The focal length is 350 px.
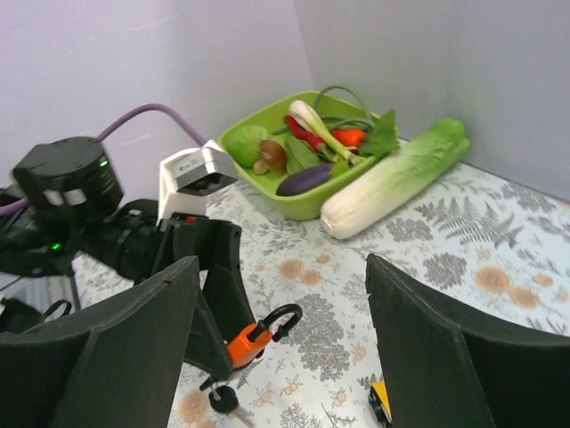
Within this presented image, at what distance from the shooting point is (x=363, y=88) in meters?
0.777

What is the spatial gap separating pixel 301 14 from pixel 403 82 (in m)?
0.318

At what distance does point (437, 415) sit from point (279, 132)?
2.699 ft

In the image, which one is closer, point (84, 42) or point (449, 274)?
point (449, 274)

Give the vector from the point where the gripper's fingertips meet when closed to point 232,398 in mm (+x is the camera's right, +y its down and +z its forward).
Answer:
(-43, 132, 143)

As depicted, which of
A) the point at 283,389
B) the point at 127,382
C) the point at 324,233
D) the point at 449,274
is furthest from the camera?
the point at 324,233

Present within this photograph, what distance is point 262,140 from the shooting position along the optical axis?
0.750 meters

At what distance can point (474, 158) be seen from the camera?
0.625 metres

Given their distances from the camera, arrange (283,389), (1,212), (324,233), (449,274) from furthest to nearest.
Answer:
(324,233), (449,274), (283,389), (1,212)

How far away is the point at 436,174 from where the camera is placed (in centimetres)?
58.6

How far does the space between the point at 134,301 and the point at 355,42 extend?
29.69 inches

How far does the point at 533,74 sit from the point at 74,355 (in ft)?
1.941

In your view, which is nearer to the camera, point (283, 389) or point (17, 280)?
point (283, 389)

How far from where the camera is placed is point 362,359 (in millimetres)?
434

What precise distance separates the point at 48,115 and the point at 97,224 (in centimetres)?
48.8

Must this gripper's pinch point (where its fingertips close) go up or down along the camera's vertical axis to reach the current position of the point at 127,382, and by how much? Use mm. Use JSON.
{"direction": "down", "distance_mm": 20}

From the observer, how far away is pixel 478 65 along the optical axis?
1.718 ft

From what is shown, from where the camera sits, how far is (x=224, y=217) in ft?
2.332

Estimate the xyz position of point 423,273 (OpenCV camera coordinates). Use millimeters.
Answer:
(197, 79, 497)

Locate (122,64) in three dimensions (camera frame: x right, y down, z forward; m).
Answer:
(-0.319, -0.300, 0.680)

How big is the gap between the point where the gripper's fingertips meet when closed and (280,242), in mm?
468

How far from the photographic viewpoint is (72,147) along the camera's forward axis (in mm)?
279

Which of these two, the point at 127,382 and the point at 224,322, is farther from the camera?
the point at 224,322

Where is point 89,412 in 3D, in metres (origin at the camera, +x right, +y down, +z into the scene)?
(-0.039, 0.039, 0.069)

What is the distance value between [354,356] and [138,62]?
2.187 ft

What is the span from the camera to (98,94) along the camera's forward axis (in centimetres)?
68.1

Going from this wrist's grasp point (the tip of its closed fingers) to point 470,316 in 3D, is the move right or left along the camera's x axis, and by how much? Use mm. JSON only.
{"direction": "right", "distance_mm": 45}
